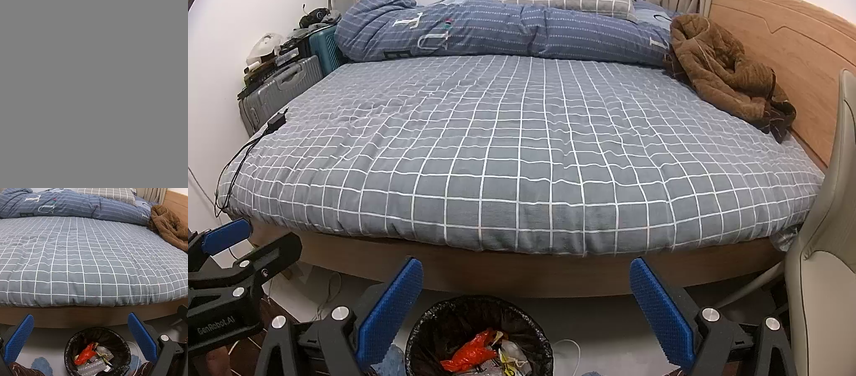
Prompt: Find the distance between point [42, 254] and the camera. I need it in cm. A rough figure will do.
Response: I'd estimate 39 centimetres.

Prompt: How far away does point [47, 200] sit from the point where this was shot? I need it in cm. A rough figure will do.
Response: The camera is 77 centimetres from point [47, 200].

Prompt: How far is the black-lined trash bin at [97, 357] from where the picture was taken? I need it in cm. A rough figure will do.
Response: Approximately 54 centimetres.

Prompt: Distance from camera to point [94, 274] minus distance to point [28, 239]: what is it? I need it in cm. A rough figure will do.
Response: Looks like -12 centimetres.

